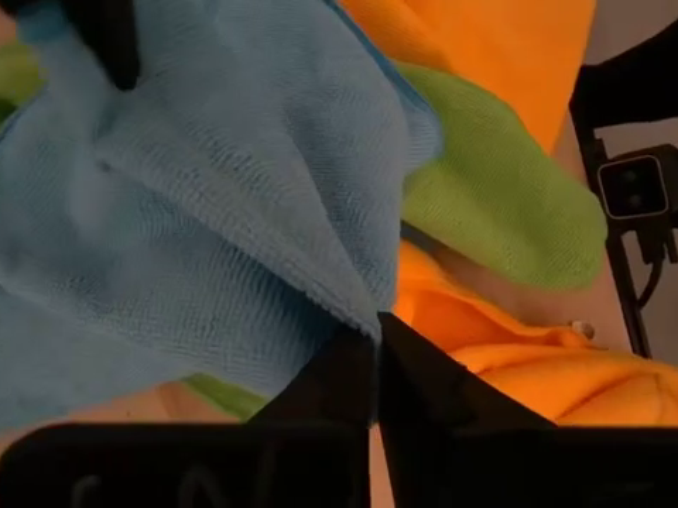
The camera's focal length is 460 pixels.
The camera is separated from the spot at pixel (x=310, y=404) by 6.2cm.
In this image, the depth of the spot at pixel (x=240, y=112) is roughly 12.7cm.
Taking the spot at pixel (x=170, y=103) as the reference, the spot at pixel (x=571, y=277) is farther away by 12.5cm.
The picture puts the spot at pixel (x=38, y=345) at a depth of 18.3cm.
